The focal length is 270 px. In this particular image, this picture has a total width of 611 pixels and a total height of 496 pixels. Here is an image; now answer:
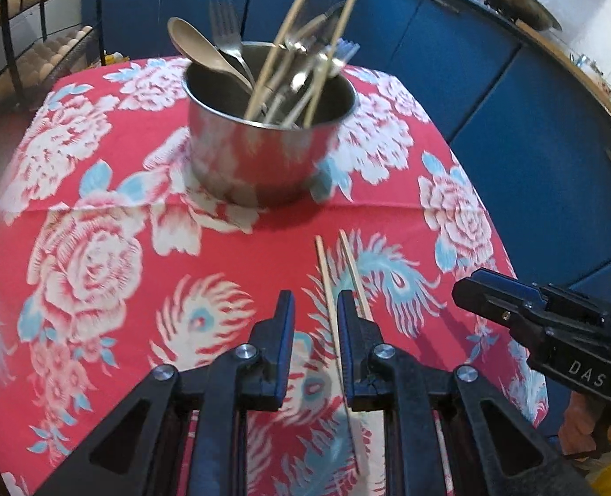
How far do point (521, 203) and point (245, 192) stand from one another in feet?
1.928

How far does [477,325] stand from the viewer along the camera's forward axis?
0.204 m

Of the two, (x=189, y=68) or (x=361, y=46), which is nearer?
(x=189, y=68)

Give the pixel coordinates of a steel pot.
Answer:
[270,151]

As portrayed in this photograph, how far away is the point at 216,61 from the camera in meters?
0.150

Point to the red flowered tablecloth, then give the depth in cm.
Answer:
[98, 261], 14.8 cm

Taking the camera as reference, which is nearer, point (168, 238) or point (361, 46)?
point (168, 238)

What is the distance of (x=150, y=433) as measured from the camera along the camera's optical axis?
4.6 centimetres

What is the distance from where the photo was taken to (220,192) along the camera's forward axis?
189 mm

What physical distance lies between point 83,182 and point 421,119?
421 mm

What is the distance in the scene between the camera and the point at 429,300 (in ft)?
0.665

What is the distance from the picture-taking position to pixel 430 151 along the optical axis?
0.998 ft

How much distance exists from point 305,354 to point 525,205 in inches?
22.75

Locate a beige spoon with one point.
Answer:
(195, 48)

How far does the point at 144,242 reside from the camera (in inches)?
6.46

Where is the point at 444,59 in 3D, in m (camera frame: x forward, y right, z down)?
(0.529, 0.373, -0.505)

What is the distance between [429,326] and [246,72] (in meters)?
0.244

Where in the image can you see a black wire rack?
(32, 63)

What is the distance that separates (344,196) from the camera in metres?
0.228

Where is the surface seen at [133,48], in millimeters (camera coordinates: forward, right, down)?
(757, -767, -855)

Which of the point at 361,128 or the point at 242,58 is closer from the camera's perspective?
the point at 242,58
